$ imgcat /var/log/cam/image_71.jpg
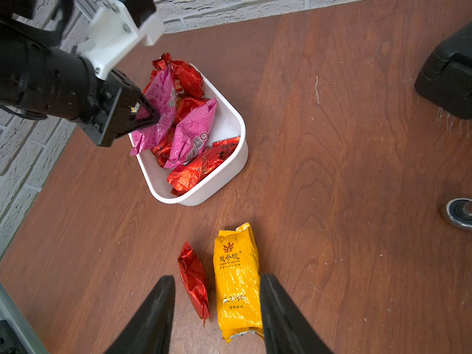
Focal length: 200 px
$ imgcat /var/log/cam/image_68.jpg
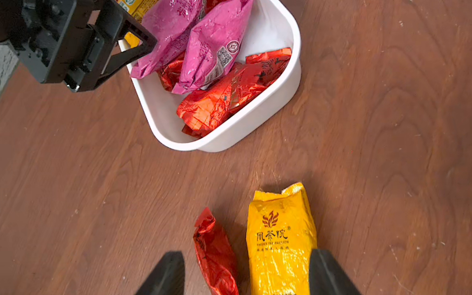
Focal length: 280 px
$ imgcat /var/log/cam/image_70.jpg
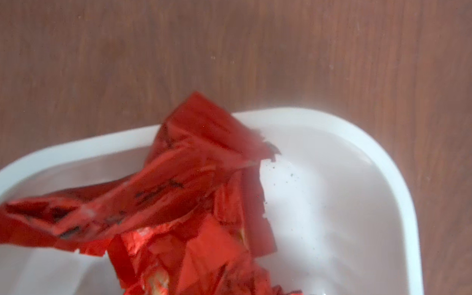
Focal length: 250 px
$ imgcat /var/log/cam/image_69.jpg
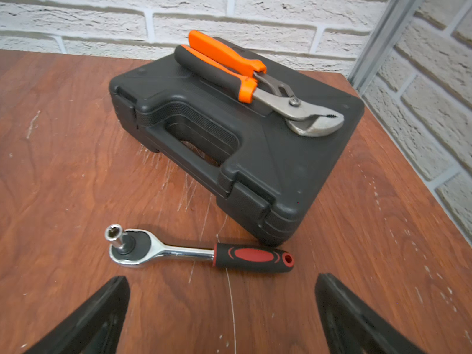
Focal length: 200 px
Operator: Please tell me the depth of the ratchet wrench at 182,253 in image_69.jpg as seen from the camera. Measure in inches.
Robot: 6.0
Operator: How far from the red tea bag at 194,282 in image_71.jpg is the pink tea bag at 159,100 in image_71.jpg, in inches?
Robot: 9.5
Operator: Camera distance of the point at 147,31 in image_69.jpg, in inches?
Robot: 13.0
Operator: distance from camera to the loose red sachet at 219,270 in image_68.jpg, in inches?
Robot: 8.9
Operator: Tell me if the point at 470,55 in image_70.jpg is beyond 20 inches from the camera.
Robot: No
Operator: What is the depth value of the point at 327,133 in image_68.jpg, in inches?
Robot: 10.2
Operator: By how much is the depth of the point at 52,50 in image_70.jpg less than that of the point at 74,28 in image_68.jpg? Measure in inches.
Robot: 1.2
